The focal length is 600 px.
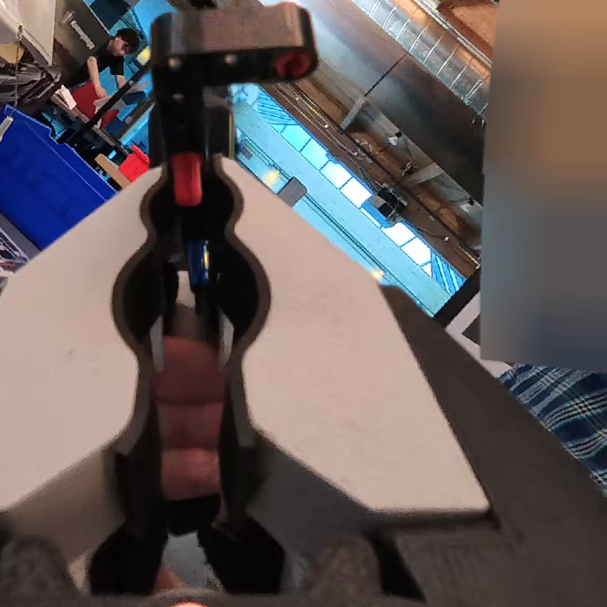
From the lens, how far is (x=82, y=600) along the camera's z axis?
0.173ft

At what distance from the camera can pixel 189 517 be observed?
24.5 centimetres

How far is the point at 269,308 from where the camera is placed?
0.299 feet

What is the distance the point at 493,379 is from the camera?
86 millimetres

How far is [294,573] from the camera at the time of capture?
0.302ft

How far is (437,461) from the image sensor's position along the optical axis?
0.075 meters

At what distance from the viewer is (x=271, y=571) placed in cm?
26.6
